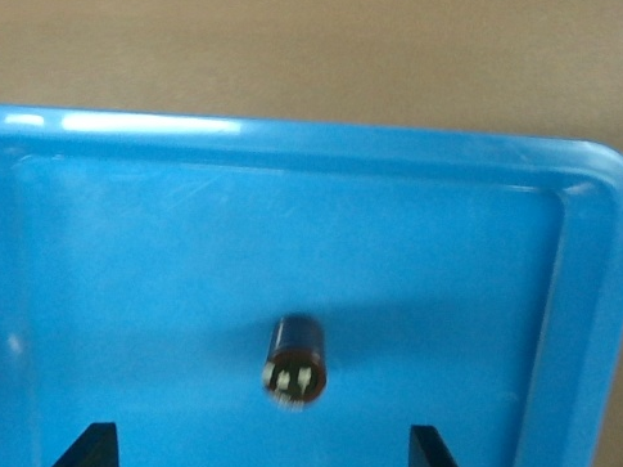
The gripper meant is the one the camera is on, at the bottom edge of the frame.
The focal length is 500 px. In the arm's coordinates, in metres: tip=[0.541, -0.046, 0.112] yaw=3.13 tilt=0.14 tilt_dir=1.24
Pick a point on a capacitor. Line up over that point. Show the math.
Capacitor: pixel (296, 362)
Going straight down, the gripper lands at: (277, 370)
Error right in the picture ≈ 0.008 m
Error up in the picture ≈ 0.003 m
Picture right, in the arm's axes = (cos(yaw), sin(yaw)) = (cos(3.13), sin(3.13)) = (-1.000, 0.012)
Picture up, in the arm's axes = (-sin(yaw), cos(yaw)) = (-0.012, -1.000)
Move = error right × picture right + error up × picture up = 0.008 × (-1.000, 0.012) + 0.003 × (-0.012, -1.000) = (-0.008, -0.003) m
Target = tip + move = (0.541, -0.046) + (-0.008, -0.003) = (0.533, -0.049) m
Distance to move = √((-0.008)² + (-0.003)²) = 0.009 m
Lined up to begin with (within 0.02 m)? 0.009 < 0.02, so yes
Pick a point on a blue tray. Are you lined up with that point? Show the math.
Blue tray: pixel (263, 142)
Going straight down, the gripper lands at: (277, 370)
Error right in the picture ≈ -0.006 m
Error up in the picture ≈ 0.101 m
Picture right, in the arm's axes = (cos(yaw), sin(yaw)) = (cos(3.13), sin(3.13)) = (-1.000, 0.012)
Picture up, in the arm's axes = (-sin(yaw), cos(yaw)) = (-0.012, -1.000)
Move = error right × picture right + error up × picture up = -0.006 × (-1.000, 0.012) + 0.101 × (-0.012, -1.000) = (0.005, -0.101) m
Target = tip + move = (0.541, -0.046) + (0.005, -0.101) = (0.546, -0.147) m
Distance to move = √(0.005² + (-0.101)²) = 0.101 m
Lined up (within 0.02 m)? 0.101 ≥ 0.02, so no
